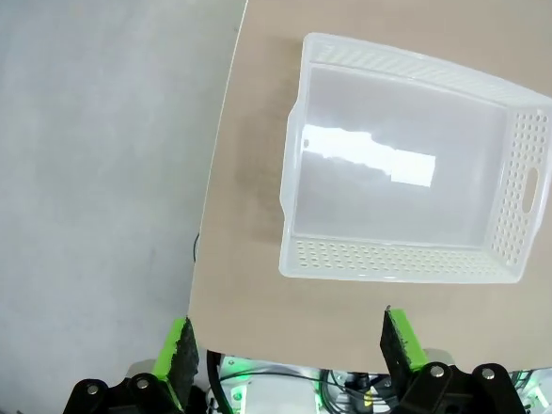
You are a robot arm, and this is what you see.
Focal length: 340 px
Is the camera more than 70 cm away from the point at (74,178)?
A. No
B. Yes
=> B
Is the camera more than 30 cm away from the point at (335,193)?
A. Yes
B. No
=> A
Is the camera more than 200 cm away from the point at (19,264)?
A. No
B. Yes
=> A
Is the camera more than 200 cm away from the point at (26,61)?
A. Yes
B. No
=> B
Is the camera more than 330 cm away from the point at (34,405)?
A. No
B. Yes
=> A
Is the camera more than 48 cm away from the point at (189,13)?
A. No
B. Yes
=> B
